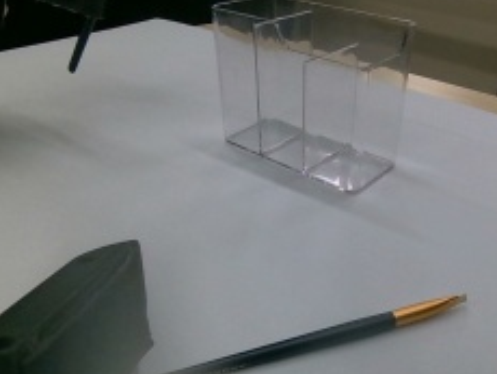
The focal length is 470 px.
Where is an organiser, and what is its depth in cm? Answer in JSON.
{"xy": [312, 57], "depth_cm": 27.8}
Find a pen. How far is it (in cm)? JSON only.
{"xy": [359, 329], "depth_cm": 21.4}
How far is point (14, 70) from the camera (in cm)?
49.6
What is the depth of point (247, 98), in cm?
33.2
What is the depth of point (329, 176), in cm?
31.6
